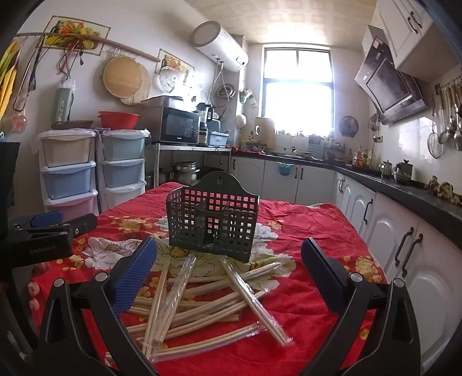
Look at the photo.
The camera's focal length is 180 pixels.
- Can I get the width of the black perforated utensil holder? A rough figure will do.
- Approximately 18 cm.
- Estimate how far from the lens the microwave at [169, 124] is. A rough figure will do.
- About 117 cm from the camera.
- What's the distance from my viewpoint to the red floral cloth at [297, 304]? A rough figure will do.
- The camera is 22 cm from the red floral cloth at [297, 304].
